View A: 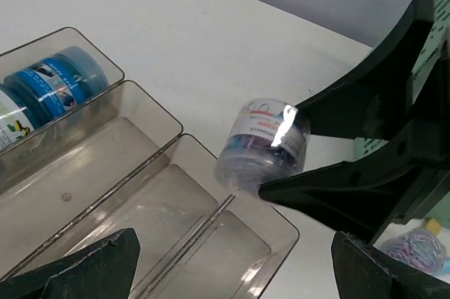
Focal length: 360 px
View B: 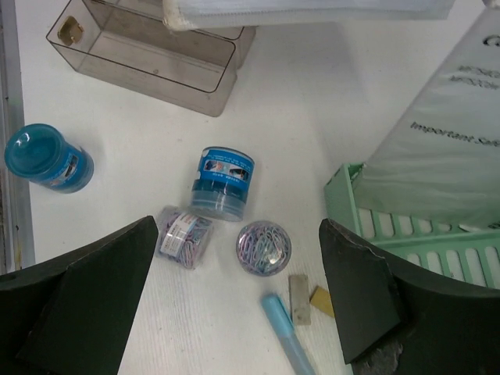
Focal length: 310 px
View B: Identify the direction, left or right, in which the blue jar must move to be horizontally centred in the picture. right
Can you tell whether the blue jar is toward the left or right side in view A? left
